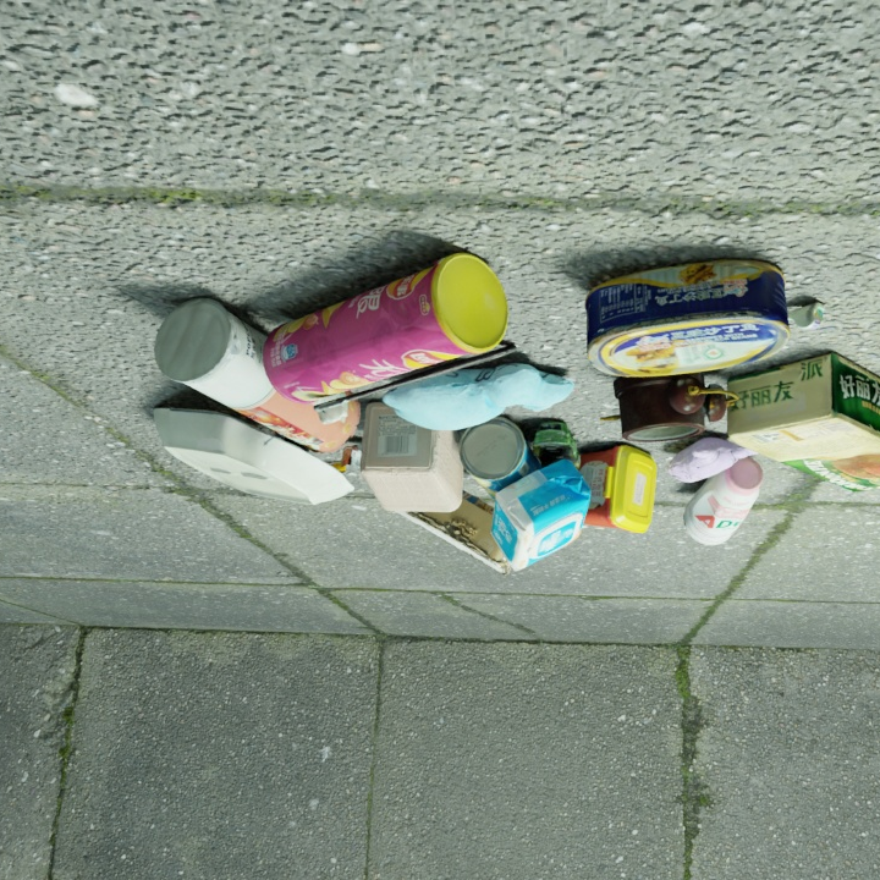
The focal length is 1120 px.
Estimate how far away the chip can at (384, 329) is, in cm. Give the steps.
Edges: (270, 383), (503, 290)
True span across the line of sight ≈ 19.1 cm
Span in the image = √((503 - 270)² + (383 - 290)²) = 251 px
Distance from the camera = focal length × true span / span in the image = 1120 × 19.1 / 251 = 85.2 cm
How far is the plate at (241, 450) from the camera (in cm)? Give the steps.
Edges: (153, 410), (342, 497)
True span across the line of sight ≈ 21.0 cm
Span in the image = √((342 - 153)² + (497 - 410)²) = 208 px
Distance from the camera = focal length × true span / span in the image = 1120 × 21.0 / 208 = 113.1 cm
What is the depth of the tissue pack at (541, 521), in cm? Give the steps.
Edges: (494, 540), (589, 487)
True span across the line of sight ≈ 11.6 cm
Span in the image = √((589 - 494)² + (540 - 487)²) = 109 px
Distance from the camera = focal length × true span / span in the image = 1120 × 11.6 / 109 = 119.2 cm
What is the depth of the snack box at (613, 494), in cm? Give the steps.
Edges: (621, 443), (621, 528)
True span across the line of sight ≈ 9.6 cm
Span in the image = 528 - 443 = 85 px
Distance from the camera = focal length × true span / span in the image = 1120 × 9.6 / 85 = 126.5 cm
